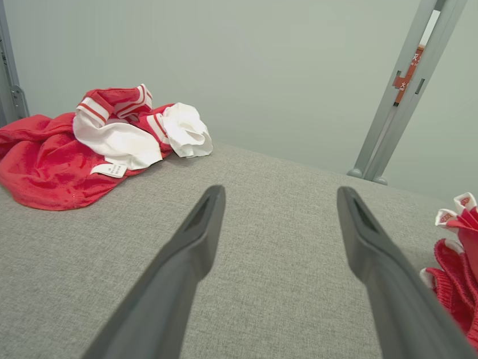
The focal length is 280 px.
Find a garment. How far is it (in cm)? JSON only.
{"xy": [40, 158], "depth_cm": 31.0}
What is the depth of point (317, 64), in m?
0.639
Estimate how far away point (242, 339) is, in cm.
19.4
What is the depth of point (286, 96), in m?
0.687
